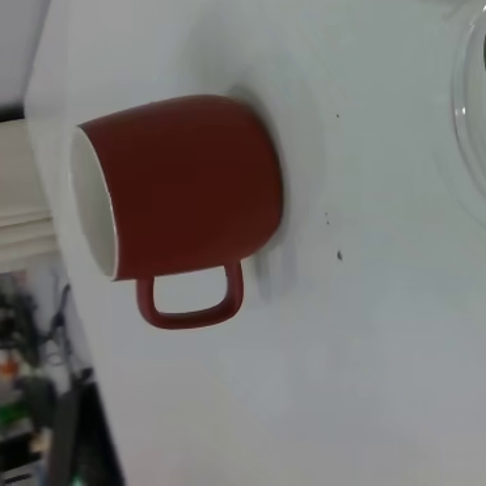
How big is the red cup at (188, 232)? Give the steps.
Actual size ≈ 12.4 cm
Edge pixels: (160, 102), (208, 325)
Size in the image = √((208 - 160)² + (325 - 102)²) = 228 px
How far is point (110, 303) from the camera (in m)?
0.80
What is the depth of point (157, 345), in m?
0.68
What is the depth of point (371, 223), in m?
0.34
